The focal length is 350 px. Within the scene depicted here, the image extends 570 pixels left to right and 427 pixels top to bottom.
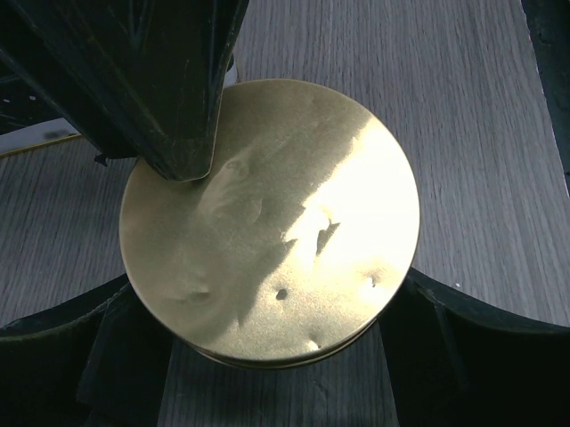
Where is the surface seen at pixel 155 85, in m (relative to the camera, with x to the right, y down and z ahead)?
(-0.027, -0.027, 0.072)

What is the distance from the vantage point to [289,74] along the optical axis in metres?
0.194

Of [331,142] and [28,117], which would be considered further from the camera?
[28,117]

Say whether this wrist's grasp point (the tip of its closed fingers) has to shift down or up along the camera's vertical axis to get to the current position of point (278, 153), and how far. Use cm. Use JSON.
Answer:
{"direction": "up", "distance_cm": 3.5}

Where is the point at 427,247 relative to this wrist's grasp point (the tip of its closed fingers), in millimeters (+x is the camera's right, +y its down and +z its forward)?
(67, -4, 8)

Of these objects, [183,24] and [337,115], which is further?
[337,115]

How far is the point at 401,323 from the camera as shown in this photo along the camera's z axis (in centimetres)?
11.1

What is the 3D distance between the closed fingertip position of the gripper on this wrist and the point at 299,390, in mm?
53

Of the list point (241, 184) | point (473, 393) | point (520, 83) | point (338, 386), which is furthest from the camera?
point (520, 83)

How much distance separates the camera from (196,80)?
0.267ft

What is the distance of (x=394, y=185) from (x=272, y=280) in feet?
0.132

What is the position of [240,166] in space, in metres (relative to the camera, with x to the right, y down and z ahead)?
(-0.012, -0.013, 0.097)

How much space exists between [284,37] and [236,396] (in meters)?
0.189

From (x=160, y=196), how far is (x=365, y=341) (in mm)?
100

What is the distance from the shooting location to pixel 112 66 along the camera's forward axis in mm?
63

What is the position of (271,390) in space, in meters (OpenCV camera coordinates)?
(-0.006, 0.070, 0.138)

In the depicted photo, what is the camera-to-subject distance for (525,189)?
0.166 metres

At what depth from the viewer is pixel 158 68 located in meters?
0.071

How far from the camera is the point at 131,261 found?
0.294ft

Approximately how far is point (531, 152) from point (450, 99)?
48mm

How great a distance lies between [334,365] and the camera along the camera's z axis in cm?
14.0

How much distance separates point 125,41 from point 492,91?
0.190m

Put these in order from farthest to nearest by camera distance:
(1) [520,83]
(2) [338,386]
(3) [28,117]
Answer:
(1) [520,83], (3) [28,117], (2) [338,386]

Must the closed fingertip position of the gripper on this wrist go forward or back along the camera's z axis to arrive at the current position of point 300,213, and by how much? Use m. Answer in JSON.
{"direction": "back", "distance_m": 0.058}

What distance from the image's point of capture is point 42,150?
18.0cm

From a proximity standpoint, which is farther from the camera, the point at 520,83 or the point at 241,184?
the point at 520,83

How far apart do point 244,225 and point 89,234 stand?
10.9cm
